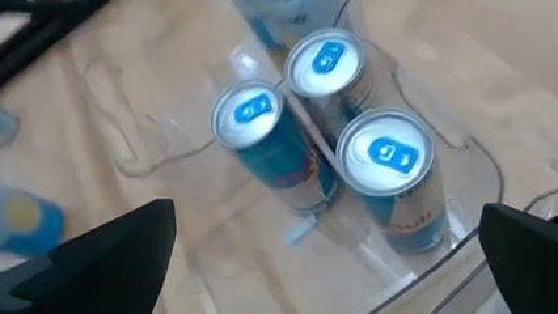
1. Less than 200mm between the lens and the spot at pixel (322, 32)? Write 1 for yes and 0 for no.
0
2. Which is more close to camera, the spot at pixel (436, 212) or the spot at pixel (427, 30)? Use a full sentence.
Of the spot at pixel (436, 212) and the spot at pixel (427, 30), the one in front from the camera's view is the spot at pixel (436, 212).
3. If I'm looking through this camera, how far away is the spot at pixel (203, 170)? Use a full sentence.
Judging by eye, the spot at pixel (203, 170) is 445mm from the camera.
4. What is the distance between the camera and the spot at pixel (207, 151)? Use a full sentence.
The range from the camera to the spot at pixel (207, 151) is 454mm.
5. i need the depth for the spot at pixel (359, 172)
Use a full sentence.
The distance from the camera to the spot at pixel (359, 172) is 224mm.
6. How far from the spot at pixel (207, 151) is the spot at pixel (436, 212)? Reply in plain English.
Straight-line distance, the spot at pixel (436, 212) to the spot at pixel (207, 151): 264mm.
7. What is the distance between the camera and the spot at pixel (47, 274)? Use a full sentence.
Measured from the camera, the spot at pixel (47, 274) is 66mm away.
